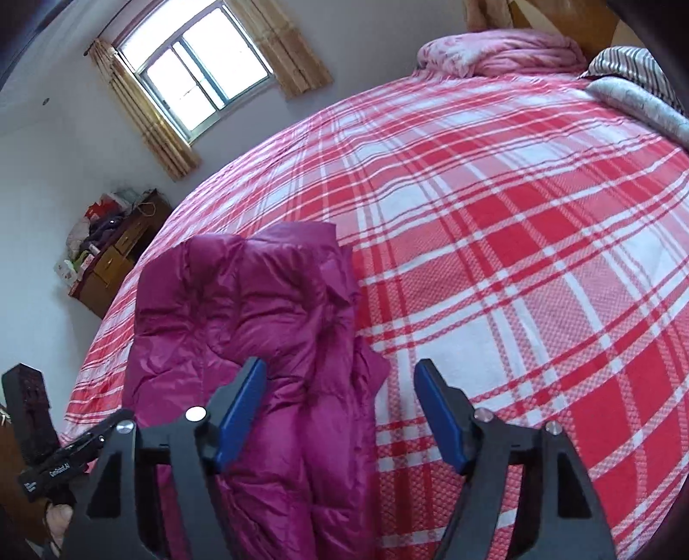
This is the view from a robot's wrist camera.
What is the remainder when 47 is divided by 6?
5
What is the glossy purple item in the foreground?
A folded puffer jacket
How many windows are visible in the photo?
One
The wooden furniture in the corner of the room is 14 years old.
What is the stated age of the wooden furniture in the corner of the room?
14 years
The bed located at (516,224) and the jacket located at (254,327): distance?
19.3 cm
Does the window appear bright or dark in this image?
Bright
